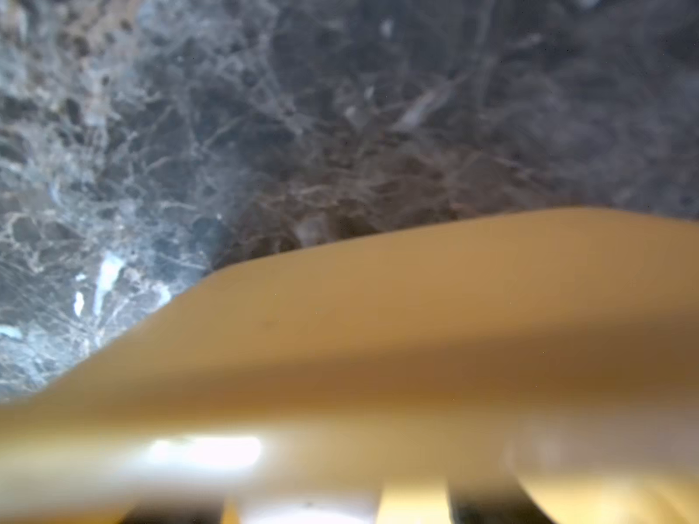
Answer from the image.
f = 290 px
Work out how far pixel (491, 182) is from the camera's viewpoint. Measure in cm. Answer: 7.5 cm
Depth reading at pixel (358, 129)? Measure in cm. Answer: 7.1 cm
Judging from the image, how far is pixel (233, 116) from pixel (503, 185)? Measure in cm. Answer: 6.8 cm
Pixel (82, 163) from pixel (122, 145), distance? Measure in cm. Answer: 1.3 cm
